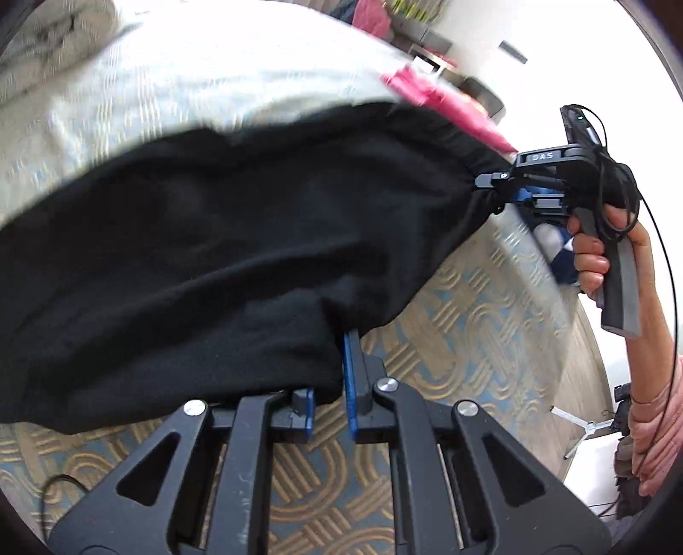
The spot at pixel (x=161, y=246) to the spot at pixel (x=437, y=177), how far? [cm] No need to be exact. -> About 22 cm
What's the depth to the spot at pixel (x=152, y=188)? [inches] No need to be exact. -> About 5 in
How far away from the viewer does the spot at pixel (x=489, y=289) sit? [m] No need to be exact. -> About 0.23 m
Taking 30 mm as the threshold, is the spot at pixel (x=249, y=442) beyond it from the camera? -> Yes
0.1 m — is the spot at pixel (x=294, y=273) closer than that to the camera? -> No
